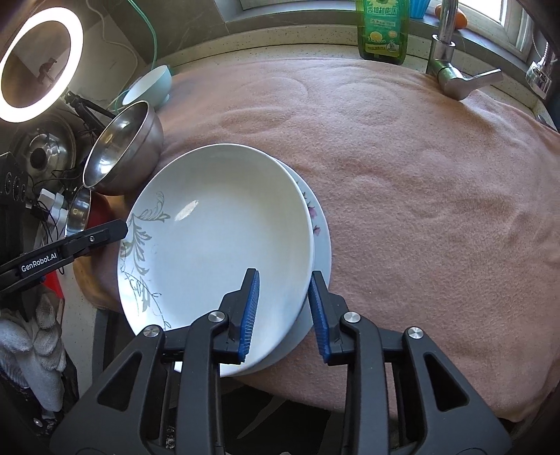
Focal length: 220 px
### Checking: how far is the spot at pixel <306, 390> from my camera right now? Tell me briefly.
About 13.9 cm from the camera.

### What is the depth value of the spot at pixel <254, 252>? Tell me briefly.
Maybe 15.7 cm.

### How far does the camera sit from the spot at pixel <400, 85>? Tell me briefly.
Close to 21.5 cm.

### What distance separates the spot at pixel <404, 173> from the camera? Tell me briefly.
17.7 cm, roughly.

### What distance is the spot at pixel <101, 175> from the camera at? Tell me briefly.
Estimated at 23.0 cm.

### Tell me how far it is between the spot at pixel <400, 85> and the spot at pixel <259, 120>. Tell me briefly.
About 19.8 cm apart.

